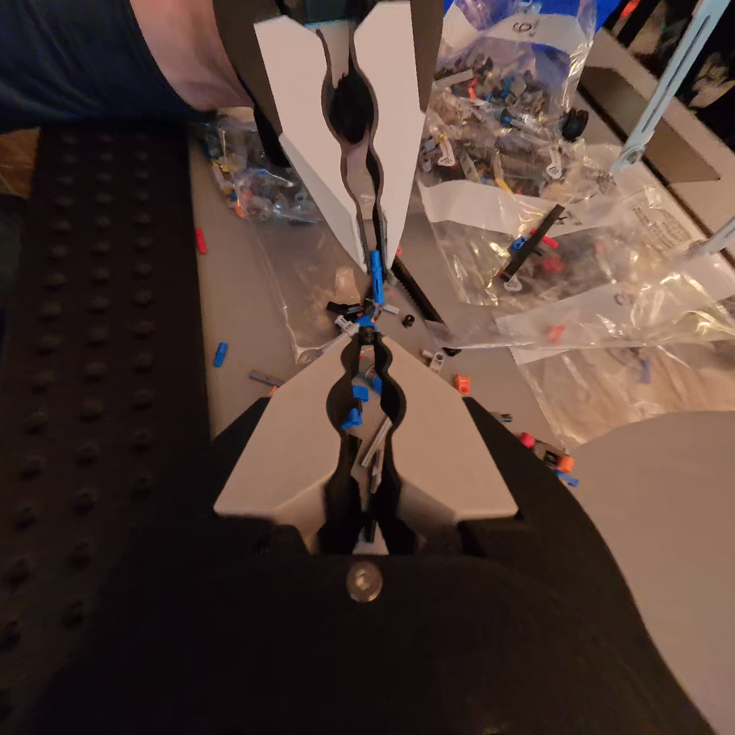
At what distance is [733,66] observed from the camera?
1.360 meters

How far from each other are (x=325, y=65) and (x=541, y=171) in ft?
0.764

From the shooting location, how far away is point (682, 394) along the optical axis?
23.9 centimetres

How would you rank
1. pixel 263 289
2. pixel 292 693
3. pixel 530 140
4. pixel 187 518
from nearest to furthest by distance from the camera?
pixel 292 693 → pixel 187 518 → pixel 263 289 → pixel 530 140

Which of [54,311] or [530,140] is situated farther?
[530,140]

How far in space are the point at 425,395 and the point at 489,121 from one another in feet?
1.223

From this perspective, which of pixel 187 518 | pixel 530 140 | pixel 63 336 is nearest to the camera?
pixel 187 518

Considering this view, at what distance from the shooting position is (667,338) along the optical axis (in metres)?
0.227

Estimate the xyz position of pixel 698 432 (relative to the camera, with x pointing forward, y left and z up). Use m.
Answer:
(0.230, -0.247, -0.048)

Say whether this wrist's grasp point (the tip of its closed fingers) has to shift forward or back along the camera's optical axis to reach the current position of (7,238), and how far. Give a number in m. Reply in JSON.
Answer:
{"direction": "forward", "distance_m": 0.153}

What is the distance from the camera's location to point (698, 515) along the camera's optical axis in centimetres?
20.4

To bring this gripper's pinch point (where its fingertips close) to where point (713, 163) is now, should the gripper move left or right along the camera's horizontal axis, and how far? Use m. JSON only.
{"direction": "right", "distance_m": 0.451}

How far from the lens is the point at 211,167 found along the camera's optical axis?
266mm

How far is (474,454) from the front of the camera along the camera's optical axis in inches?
3.00

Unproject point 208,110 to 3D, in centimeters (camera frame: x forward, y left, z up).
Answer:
(24.5, 12.6, 20.4)

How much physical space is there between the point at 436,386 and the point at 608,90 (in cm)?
62.1

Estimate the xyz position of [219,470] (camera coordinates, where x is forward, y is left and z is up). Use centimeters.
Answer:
(7.2, 3.4, -2.4)

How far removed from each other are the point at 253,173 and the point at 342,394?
0.786 feet

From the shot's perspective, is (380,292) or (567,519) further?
(380,292)

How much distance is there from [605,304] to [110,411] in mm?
339

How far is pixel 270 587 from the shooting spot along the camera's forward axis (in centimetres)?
4.8

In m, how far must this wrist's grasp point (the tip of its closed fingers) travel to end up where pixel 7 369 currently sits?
0.189

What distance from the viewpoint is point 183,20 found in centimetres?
18.6

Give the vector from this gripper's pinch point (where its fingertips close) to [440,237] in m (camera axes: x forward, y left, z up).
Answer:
(0.091, -0.057, 0.088)

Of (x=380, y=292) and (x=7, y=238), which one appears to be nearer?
(x=380, y=292)

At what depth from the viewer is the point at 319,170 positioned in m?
0.130

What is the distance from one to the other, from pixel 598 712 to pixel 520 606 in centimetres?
1.2
